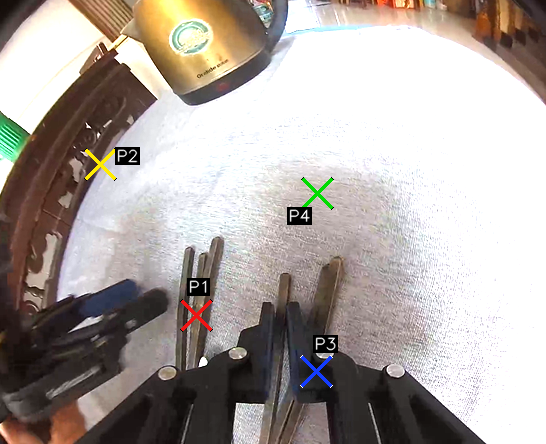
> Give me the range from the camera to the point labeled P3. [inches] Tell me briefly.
Estimated at 2.6 inches.
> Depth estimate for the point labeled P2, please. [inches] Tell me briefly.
17.2 inches, roughly.
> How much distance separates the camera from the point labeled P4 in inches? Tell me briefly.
5.6 inches from the camera.
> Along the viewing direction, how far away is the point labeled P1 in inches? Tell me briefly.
Somewhere near 5.1 inches.
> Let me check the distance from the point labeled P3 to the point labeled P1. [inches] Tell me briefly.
The distance is about 3.6 inches.
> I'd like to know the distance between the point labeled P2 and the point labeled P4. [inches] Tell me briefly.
I'd say 22.0 inches.
